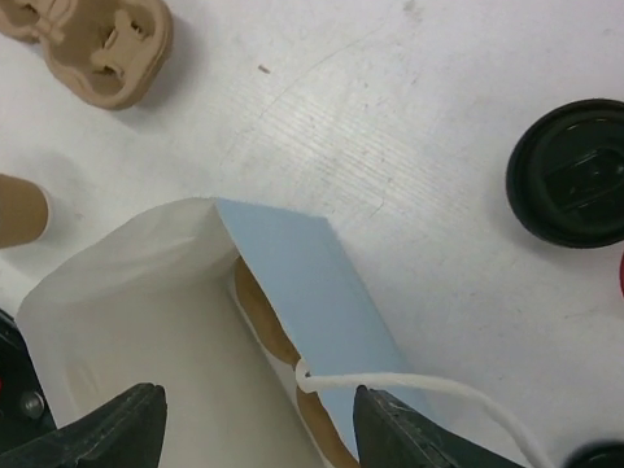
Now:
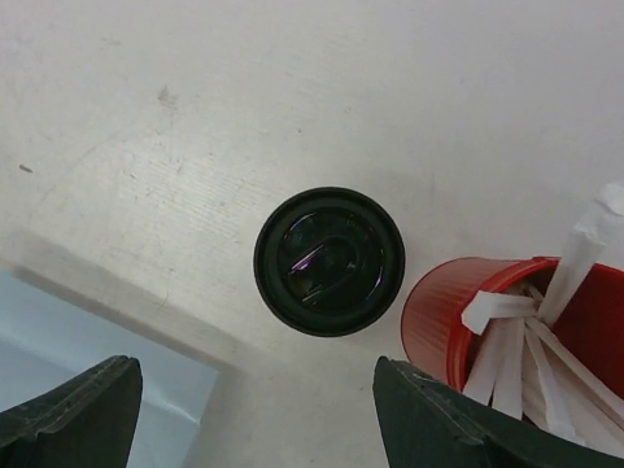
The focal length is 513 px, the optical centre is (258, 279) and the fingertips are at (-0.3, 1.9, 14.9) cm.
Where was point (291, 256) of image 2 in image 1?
[556, 163]
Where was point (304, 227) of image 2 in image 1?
[572, 136]
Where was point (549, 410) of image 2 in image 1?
out of view
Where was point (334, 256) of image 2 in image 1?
[600, 166]
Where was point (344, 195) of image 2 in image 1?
[618, 107]
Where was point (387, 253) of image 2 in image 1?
out of view
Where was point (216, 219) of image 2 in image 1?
[444, 134]
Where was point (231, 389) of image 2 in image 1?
[432, 299]
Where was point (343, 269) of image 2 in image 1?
[609, 179]
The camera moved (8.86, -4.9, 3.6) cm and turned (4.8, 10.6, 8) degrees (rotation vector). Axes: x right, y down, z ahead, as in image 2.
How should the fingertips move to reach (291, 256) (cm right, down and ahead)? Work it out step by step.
Match in image 1: (556, 163)
Lens distortion: small
Corrected for the turn = (556, 163) rotated by (-4.8, -10.6, -8) degrees = (423, 185)
Parallax in x = 423 − 291 = 132 px
Pixels from centre = 423 − 258 = 165 px
Depth = (focal length × move right − pixels from centre × move ahead) ÷ parallax = (513 × 8.86 − 165 × 3.6) ÷ 132 = (4545.18 − 594) ÷ 132 = 3951.18 ÷ 132 = 29.9 cm
Right of the camera = (x − centre x) × depth ÷ focal length = (291 − 258) × 29.9 ÷ 513 = 1.9 cm
Down from the camera = (y − centre y) × depth ÷ focal length = (256 − 279) × 29.9 ÷ 513 = -1.3 cm
From the fingertips = (right, down, depth) − fingertips = (1.9, -1.3, 29.9) − (-0.3, 1.9, 14.9) = (2.2, -3.2, 15.0) cm
Is that point where the fingertips would close? no
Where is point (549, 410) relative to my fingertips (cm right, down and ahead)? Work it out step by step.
Match in image 1: out of view, so can't triangulate
Depth ≈ 23.9 cm
Right of the camera ≈ 13.8 cm
Down from the camera ≈ 6.2 cm
From the fingertips = (right, down, depth) − fingertips = (13.8, 6.2, 23.9) − (-0.3, 1.9, 14.9) = (14.1, 4.3, 9.0) cm
Is that point where the fingertips would close? no
